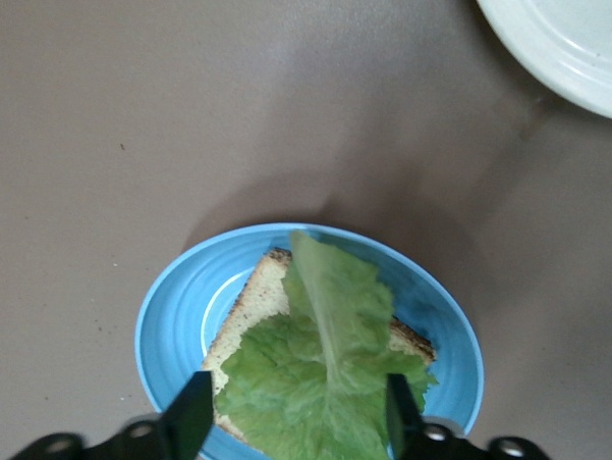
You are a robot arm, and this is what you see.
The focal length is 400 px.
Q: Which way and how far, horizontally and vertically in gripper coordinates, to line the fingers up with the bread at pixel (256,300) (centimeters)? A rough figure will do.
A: left by 3 centimeters, up by 2 centimeters
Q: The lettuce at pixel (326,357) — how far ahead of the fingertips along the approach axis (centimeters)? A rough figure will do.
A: approximately 4 centimeters
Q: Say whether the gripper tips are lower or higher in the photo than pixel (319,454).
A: higher
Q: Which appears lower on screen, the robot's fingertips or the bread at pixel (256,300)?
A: the robot's fingertips
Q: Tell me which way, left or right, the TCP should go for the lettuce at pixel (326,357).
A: right
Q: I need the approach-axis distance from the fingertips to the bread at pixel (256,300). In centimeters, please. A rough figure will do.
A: approximately 6 centimeters
